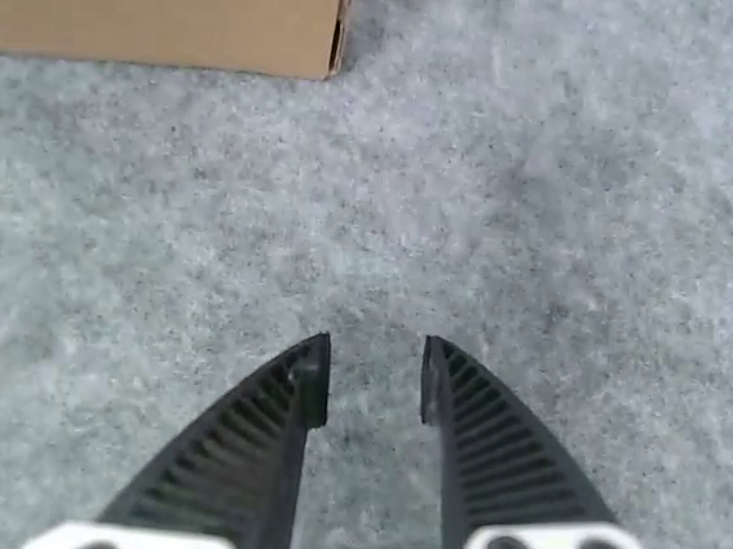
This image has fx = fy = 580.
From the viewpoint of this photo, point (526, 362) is 15 centimetres away.
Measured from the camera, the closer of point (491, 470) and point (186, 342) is point (491, 470).
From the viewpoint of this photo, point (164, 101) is 16 centimetres away.
